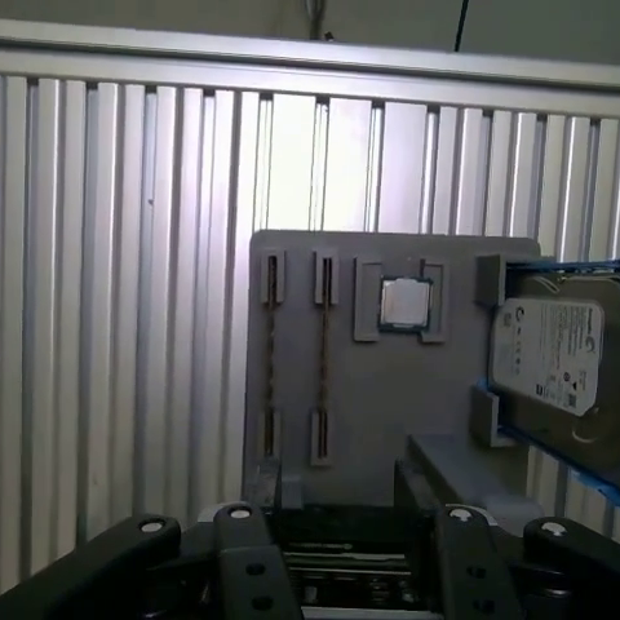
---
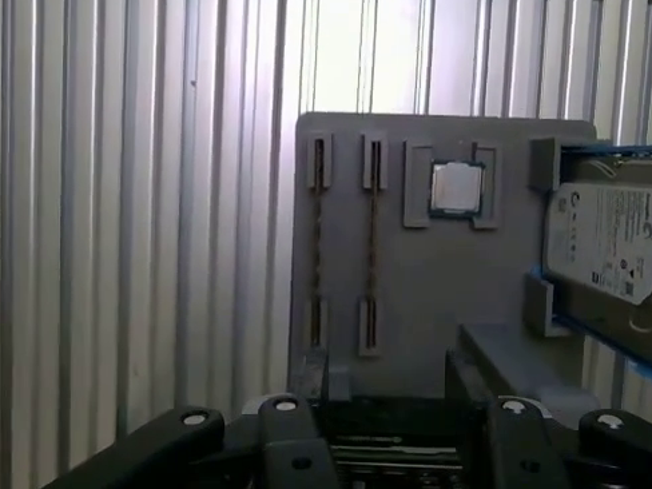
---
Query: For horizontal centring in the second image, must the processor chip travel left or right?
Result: left
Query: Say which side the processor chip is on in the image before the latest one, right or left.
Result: right
